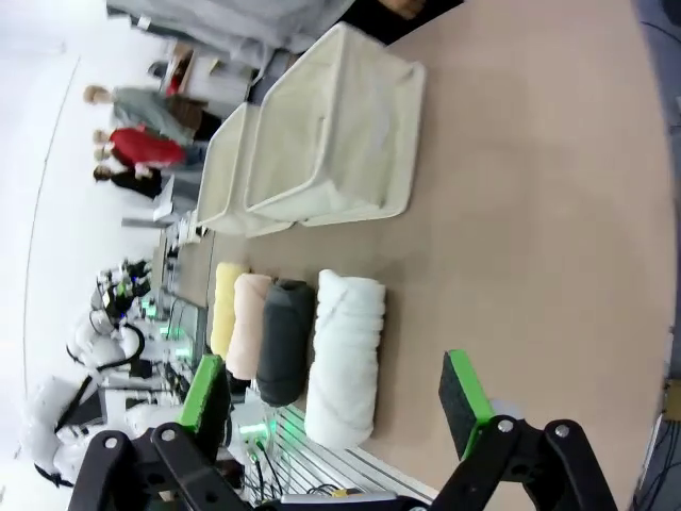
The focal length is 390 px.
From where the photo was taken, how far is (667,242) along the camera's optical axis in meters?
0.21

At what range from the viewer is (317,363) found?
0.45 metres

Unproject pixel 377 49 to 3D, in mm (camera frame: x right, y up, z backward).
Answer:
(46, 277, -446)

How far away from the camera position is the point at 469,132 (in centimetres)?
40.0

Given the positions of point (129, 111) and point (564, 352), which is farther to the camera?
point (129, 111)

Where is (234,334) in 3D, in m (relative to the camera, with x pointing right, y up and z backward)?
(-0.216, -0.145, -0.752)

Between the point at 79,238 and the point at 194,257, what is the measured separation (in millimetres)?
2516

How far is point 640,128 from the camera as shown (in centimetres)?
23.5

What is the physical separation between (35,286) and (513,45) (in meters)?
5.00

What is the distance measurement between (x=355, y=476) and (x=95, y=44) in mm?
5493

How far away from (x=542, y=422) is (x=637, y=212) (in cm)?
19.2

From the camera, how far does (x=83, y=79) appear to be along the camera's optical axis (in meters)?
3.92

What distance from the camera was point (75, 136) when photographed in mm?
3905

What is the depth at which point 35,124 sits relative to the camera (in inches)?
140.13

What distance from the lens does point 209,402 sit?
11.8cm

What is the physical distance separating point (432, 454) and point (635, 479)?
8.87 inches

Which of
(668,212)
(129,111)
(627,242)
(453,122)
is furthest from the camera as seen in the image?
(129,111)

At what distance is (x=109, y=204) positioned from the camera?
4132 millimetres

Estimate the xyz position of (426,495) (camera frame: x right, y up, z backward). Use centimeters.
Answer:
(13.8, -37.8, -53.8)

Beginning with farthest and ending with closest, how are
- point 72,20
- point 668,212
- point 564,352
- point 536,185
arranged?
point 72,20 → point 536,185 → point 564,352 → point 668,212

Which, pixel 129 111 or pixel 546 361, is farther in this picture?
pixel 129 111

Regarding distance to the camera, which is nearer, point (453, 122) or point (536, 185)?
point (536, 185)

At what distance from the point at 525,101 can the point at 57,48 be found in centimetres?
578.8
